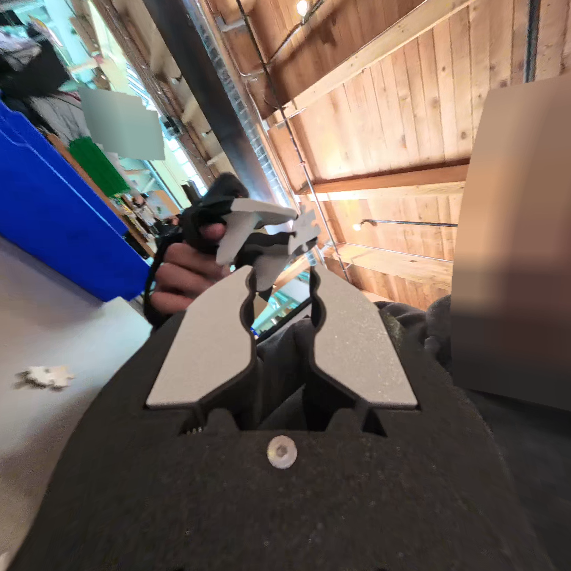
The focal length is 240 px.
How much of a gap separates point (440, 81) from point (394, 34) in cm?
60.1

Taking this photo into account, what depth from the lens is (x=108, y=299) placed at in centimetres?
43.5

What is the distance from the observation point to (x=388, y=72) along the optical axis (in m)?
2.39

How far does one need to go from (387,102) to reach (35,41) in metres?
3.77

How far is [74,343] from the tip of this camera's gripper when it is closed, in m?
0.29

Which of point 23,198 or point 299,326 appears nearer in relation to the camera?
point 23,198

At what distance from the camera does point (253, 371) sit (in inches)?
2.85

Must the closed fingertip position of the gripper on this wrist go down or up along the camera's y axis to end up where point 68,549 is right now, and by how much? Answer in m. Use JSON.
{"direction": "down", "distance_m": 0.051}

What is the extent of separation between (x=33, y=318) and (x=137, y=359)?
0.28 metres

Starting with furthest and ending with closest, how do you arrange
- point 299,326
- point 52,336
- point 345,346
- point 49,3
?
point 49,3 > point 299,326 > point 52,336 > point 345,346

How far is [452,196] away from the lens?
102.56 inches

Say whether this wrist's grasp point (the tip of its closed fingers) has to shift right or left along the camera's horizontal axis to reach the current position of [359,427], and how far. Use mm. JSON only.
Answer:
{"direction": "right", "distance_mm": 19}

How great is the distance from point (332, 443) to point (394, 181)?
328.6cm

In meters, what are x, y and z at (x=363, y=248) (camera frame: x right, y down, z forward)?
(1.412, -0.670, 4.334)

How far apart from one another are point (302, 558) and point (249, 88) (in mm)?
4806

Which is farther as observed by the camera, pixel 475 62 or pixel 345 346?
pixel 475 62

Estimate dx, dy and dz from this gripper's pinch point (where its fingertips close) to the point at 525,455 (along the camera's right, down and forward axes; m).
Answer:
(0.218, 0.163, 0.073)

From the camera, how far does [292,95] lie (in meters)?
3.48

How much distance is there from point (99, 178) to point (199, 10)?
10.055ft

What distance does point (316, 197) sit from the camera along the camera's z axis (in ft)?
12.23

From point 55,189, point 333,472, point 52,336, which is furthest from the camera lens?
point 55,189

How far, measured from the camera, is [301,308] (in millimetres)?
881

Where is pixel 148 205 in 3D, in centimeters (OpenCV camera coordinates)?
(-134.1, -78.8, 234.5)

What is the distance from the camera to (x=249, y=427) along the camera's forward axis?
12.52 inches

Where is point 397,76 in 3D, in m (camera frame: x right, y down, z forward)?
(1.094, -2.046, 2.346)

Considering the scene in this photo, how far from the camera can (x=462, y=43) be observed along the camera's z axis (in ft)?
6.12

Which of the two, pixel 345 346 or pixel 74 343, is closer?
pixel 345 346
